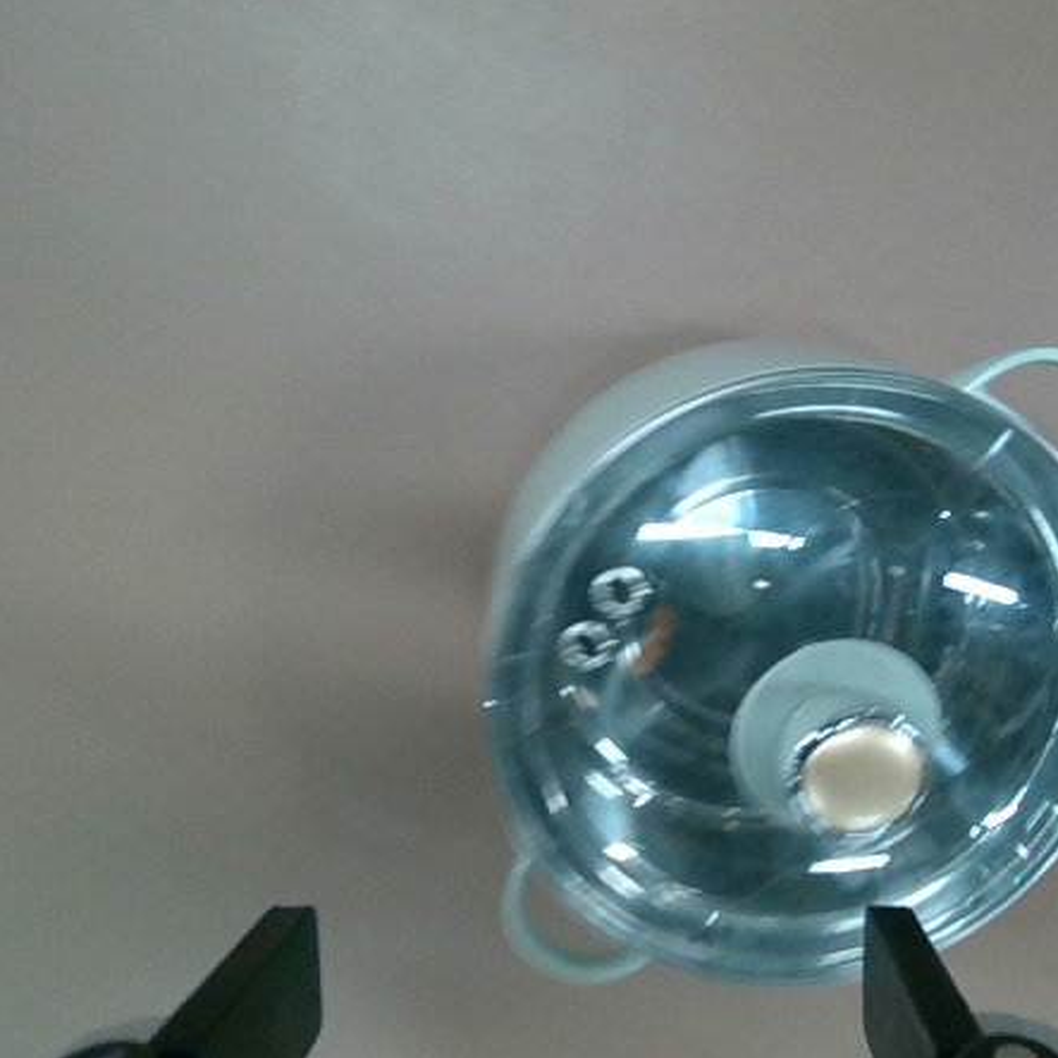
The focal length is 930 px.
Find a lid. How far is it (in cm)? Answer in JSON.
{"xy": [839, 650], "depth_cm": 29.0}
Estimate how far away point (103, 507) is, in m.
0.41
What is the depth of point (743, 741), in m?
0.29
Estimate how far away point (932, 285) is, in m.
0.42
